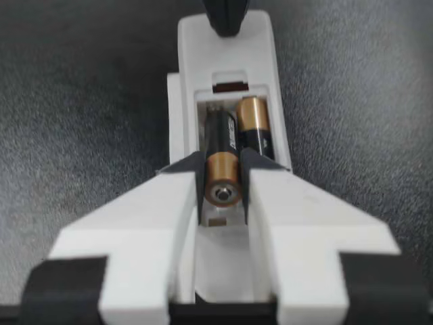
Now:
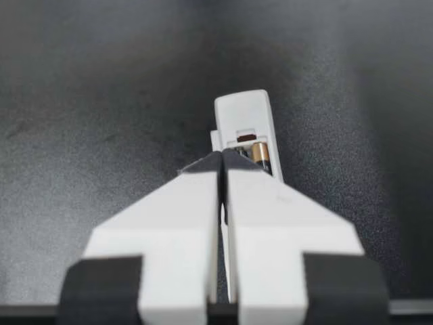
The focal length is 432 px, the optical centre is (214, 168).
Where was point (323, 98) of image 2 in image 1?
[357, 37]
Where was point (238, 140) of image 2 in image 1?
[215, 90]
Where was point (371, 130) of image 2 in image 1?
out of view
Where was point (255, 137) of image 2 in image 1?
[246, 87]
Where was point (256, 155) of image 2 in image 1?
[247, 119]
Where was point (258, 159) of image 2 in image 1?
[251, 127]
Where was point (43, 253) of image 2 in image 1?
out of view
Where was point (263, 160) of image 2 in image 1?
[258, 128]
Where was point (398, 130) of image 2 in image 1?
out of view
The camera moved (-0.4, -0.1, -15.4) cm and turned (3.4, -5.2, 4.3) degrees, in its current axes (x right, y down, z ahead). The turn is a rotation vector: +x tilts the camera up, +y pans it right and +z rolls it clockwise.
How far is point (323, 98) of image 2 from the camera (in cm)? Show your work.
Same point in image 1: (357, 37)
Lens distortion: small
With the camera's turn undone = (357, 37) rotated by (-3.4, 5.2, -4.3) degrees = (389, 49)
Disparity in x = 389 − 323 = 66 px
Pixels from centre = 389 − 214 = 175 px
Depth = (focal length × move right − pixels from centre × move ahead) / disparity = (432 × (-0.4) − 175 × (-15.4)) / 66 = (-172.8 − (-2695)) / 66 = 2522.2 / 66 = 38.2 cm
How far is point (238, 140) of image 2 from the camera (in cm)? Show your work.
Same point in image 1: (215, 90)
Lens distortion: small
With the camera's turn undone = (215, 90) rotated by (-3.4, 5.2, -4.3) degrees = (249, 115)
Disparity in y = 115 − 140 = -25 px
Pixels from centre = 115 − 168 = -53 px
Depth = (focal length × move down − pixels from centre × move ahead) / disparity = (432 × (-0.1) − (-53) × (-15.4)) / (-25) = (-43.2 − 816.2) / (-25) = -859.4 / (-25) = 34.4 cm
